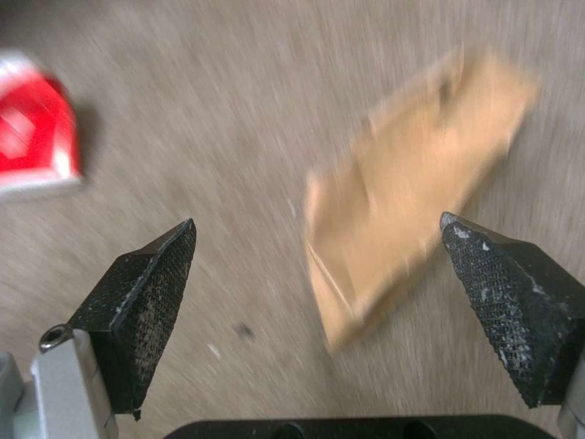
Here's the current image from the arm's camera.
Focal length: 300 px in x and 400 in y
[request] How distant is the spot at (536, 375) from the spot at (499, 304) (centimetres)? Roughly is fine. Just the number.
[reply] 2
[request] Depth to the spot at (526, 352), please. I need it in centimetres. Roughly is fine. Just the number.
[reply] 8
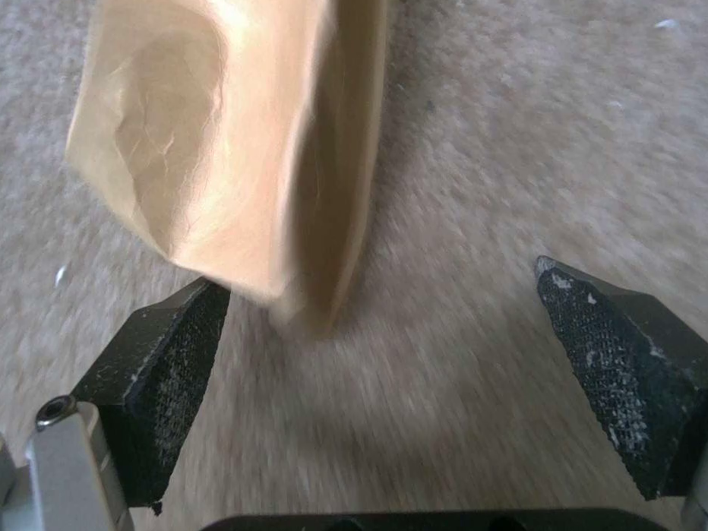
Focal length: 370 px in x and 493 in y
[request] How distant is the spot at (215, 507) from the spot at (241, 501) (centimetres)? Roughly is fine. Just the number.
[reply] 1
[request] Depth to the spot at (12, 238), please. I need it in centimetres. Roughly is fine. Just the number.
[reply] 16
